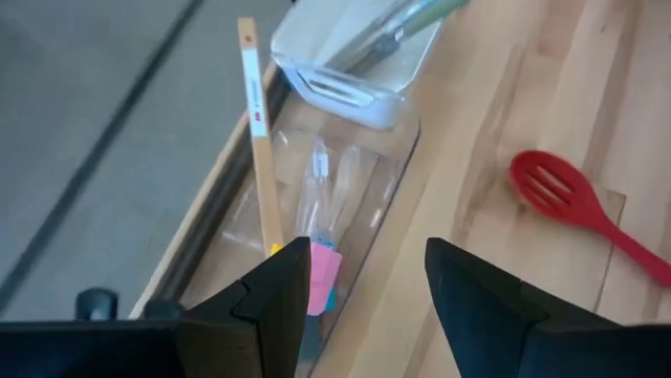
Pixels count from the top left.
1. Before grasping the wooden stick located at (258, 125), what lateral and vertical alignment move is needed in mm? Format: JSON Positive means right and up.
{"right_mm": -79, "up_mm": 10}
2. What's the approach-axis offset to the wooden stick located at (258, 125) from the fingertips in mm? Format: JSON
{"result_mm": 196}
